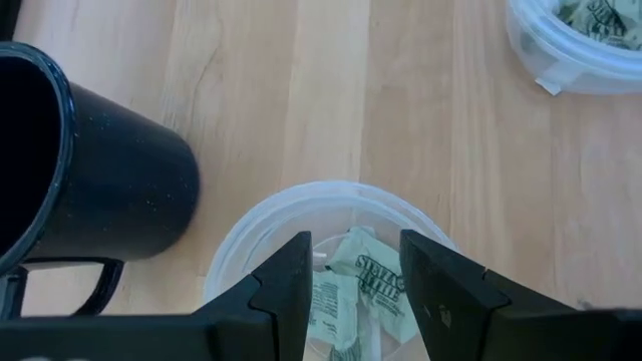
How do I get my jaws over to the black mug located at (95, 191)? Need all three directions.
Left: 0.104 meters / up: 0.008 meters / forward: 0.027 meters
